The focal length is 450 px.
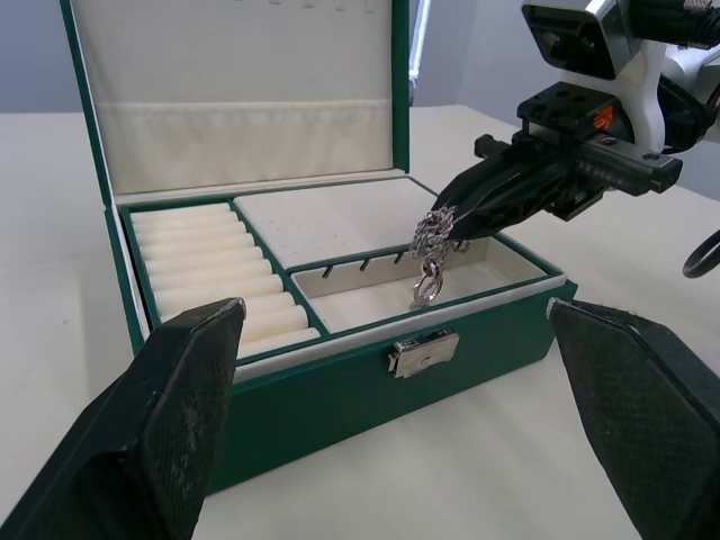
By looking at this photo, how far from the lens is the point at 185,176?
11.67 inches

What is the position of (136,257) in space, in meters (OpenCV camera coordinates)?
(-0.111, -0.006, 0.220)

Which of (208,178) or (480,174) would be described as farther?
(208,178)

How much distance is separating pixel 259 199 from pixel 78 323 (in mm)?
132

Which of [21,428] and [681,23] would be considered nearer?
[681,23]

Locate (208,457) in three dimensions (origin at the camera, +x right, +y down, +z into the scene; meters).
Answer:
(-0.026, 0.032, 0.076)

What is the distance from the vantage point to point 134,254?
0.22 metres

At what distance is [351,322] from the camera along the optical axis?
0.22m

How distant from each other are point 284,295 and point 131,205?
0.12 m

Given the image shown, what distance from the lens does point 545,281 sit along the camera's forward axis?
234 millimetres

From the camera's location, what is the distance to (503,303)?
0.22 m

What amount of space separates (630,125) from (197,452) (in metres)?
0.22

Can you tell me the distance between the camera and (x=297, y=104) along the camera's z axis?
322 mm

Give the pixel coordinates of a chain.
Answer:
[428,253]

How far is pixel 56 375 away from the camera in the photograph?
229 millimetres

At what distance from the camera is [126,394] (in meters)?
0.06

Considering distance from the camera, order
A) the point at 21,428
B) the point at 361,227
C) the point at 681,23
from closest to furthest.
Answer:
1. the point at 681,23
2. the point at 21,428
3. the point at 361,227

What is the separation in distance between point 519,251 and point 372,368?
0.14 meters
